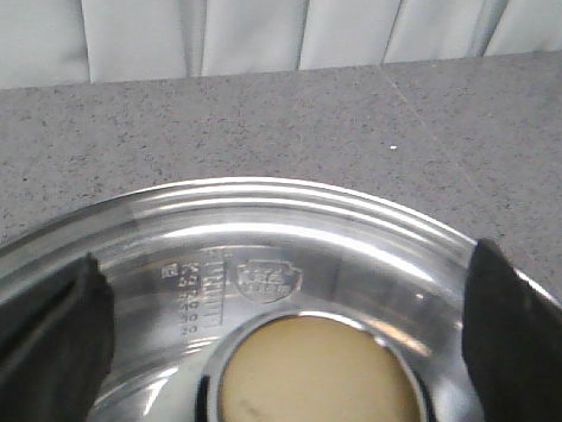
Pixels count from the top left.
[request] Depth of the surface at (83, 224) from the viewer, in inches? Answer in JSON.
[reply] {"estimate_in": 8.2}
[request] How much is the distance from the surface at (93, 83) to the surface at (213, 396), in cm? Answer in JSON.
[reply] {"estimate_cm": 43.5}
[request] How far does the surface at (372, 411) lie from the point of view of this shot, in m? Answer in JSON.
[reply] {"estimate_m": 0.109}
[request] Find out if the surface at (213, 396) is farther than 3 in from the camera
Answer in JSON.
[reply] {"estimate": true}
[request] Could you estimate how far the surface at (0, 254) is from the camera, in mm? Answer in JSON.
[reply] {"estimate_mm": 194}
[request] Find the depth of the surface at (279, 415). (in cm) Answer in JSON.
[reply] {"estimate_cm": 10.5}
